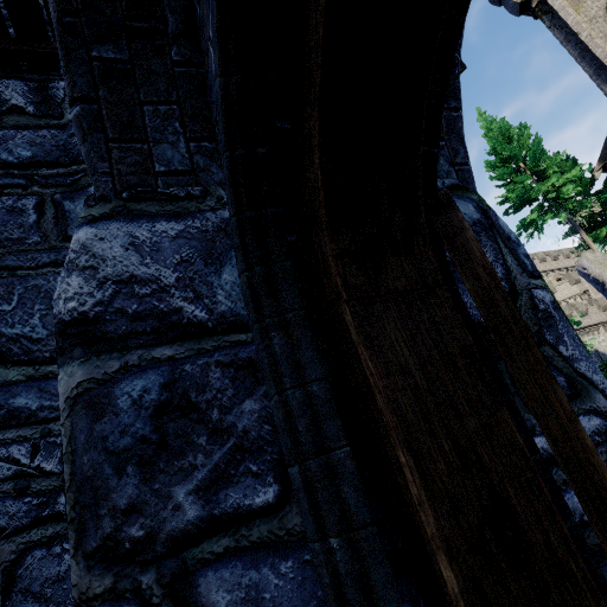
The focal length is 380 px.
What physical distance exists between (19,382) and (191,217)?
6.49 feet

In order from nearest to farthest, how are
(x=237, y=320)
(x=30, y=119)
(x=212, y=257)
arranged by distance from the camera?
1. (x=237, y=320)
2. (x=212, y=257)
3. (x=30, y=119)

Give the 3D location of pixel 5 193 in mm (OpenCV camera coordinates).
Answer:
(-2506, -909, 3319)

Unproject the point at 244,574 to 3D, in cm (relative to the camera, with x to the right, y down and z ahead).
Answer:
(-17, 81, 109)

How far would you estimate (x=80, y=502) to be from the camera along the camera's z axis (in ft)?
3.71

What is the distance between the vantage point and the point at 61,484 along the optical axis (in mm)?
2403

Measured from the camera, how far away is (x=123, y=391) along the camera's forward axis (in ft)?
4.15

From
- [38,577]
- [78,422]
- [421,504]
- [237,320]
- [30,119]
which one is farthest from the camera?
[30,119]

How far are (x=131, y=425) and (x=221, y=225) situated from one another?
0.90m

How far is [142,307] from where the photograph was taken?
4.68 feet

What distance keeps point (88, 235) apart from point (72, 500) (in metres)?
0.97

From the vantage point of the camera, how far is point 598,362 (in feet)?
146

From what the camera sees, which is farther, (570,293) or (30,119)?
(570,293)

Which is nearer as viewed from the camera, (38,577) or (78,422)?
(78,422)

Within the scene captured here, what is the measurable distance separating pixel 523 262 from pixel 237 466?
1.85 m

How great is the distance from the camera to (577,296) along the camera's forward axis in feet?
183

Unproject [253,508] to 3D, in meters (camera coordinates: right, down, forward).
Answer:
(-0.16, 0.66, 1.19)

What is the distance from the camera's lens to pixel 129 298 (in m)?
1.43

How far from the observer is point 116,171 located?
1679 mm

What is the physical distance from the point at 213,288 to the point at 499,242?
1.60 metres

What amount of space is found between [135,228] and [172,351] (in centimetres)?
57

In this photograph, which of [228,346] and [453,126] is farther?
[453,126]

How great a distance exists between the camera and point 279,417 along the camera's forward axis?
100 centimetres
